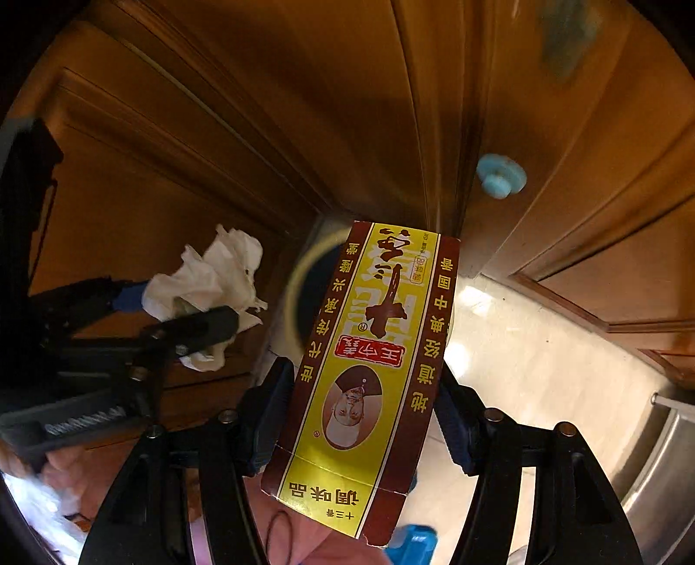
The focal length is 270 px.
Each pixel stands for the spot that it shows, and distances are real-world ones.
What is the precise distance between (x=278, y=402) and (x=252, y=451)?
2.6cm

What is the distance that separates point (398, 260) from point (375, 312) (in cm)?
2.8

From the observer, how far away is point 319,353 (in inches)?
4.26

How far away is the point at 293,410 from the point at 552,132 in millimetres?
202

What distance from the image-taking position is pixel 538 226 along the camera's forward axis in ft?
0.734

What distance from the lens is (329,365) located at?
0.105 metres

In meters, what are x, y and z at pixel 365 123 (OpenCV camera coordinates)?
(0.010, -0.148, 0.205)

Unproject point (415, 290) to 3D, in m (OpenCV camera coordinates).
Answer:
(0.026, 0.000, 0.114)

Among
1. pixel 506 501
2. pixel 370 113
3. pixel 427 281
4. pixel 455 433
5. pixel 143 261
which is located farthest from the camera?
pixel 143 261

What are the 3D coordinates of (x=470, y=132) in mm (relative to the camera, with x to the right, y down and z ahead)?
(83, -114, 156)

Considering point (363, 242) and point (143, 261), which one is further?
point (143, 261)

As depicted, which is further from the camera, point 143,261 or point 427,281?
point 143,261

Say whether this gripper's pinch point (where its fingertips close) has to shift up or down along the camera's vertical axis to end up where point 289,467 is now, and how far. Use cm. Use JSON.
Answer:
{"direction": "down", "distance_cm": 3.3}

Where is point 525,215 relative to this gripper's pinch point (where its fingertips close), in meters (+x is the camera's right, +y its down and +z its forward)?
(0.165, -0.111, 0.090)

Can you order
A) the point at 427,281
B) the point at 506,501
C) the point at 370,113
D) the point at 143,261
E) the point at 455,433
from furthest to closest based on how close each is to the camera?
the point at 143,261
the point at 370,113
the point at 427,281
the point at 455,433
the point at 506,501

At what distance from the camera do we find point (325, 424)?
0.310 feet

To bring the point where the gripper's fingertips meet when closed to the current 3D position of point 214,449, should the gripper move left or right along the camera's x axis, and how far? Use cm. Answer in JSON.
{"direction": "left", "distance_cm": 4.1}

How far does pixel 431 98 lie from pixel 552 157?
90mm

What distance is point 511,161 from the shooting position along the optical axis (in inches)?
6.21

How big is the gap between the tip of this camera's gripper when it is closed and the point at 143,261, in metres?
0.414

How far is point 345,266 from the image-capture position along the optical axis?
126mm

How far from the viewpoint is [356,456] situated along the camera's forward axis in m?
0.087

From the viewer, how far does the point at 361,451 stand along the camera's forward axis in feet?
0.286

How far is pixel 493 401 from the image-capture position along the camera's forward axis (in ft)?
1.963

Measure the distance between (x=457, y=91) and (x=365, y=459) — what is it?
0.197m

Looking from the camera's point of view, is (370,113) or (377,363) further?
(370,113)
